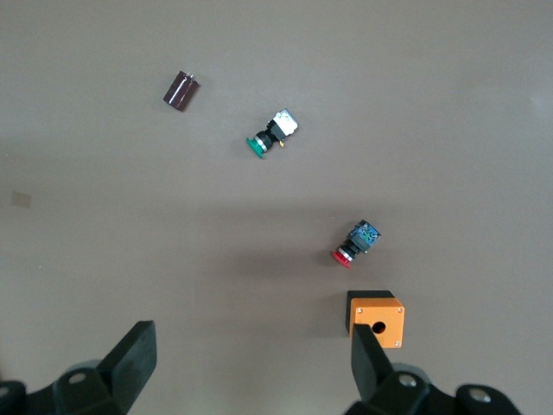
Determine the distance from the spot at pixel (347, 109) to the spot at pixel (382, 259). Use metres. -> Roughly 0.255 metres.
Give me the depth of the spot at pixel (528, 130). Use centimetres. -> I'd say 53.2 centimetres.
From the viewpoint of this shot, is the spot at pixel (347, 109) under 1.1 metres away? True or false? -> true
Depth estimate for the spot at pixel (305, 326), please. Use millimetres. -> 587 millimetres.
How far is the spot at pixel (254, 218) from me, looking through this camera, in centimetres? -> 55.1 centimetres from the camera.
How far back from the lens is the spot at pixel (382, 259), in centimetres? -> Maybe 56.7 centimetres.
